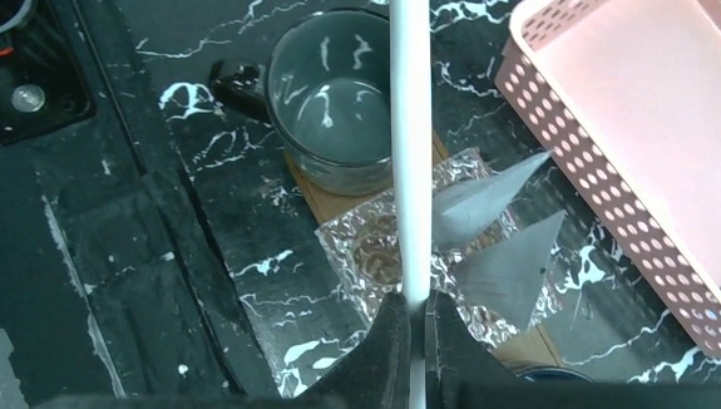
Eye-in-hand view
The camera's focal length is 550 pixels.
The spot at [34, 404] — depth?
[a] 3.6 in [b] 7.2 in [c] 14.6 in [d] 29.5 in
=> [c] 14.6 in
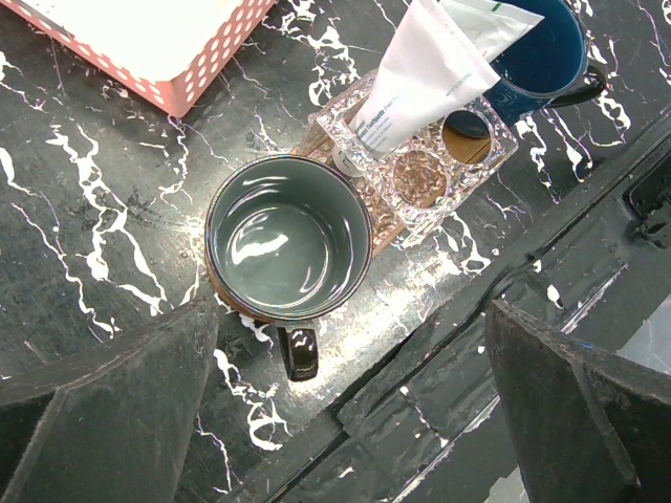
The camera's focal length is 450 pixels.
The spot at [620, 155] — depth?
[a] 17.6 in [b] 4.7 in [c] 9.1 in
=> [a] 17.6 in
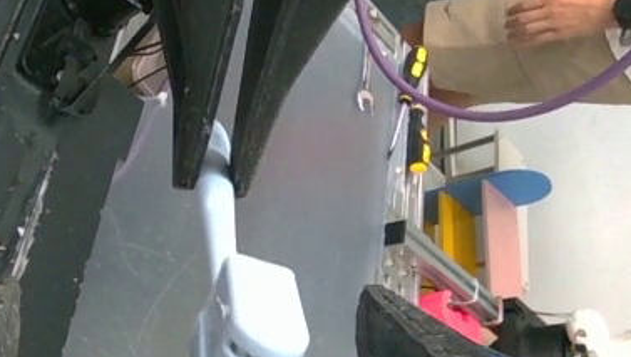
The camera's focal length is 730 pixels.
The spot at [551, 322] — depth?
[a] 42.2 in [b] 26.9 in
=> [a] 42.2 in
